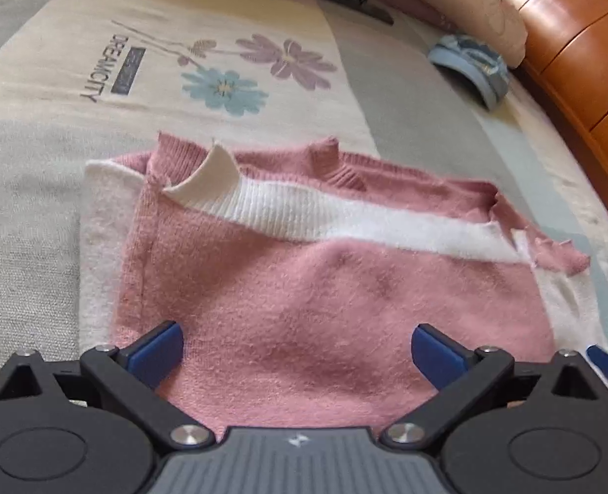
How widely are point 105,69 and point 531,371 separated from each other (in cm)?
31.4

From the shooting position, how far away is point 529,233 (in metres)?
0.333

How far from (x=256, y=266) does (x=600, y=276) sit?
0.509m

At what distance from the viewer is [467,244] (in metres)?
0.255

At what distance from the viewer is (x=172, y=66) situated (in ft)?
0.873

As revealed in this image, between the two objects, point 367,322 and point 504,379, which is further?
point 367,322

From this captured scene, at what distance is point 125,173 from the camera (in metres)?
0.174

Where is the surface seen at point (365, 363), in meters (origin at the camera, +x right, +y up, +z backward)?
(0.028, -0.054, -0.162)

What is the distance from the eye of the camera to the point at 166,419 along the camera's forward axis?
0.065m

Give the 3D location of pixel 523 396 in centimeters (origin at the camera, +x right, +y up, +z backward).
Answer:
(6.1, -4.2, -8.4)

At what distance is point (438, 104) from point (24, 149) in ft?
1.493

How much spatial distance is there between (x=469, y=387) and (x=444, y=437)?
1.7 centimetres

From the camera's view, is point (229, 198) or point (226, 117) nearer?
point (229, 198)

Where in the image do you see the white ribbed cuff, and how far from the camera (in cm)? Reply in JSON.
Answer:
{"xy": [208, 179], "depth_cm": 18.0}

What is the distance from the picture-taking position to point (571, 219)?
0.459 m

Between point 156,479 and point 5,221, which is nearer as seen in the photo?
point 156,479

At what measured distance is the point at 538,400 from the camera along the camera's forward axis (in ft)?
0.214

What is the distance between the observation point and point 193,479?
1.95 inches
